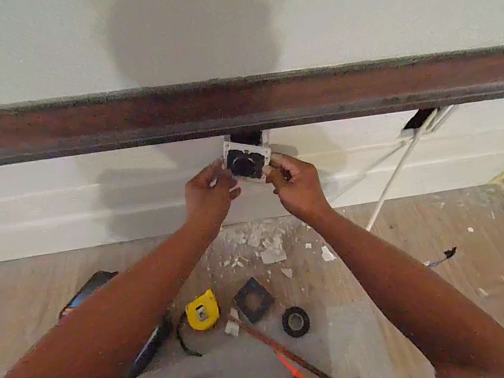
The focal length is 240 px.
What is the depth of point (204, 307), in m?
0.59
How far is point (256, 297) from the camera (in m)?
0.64
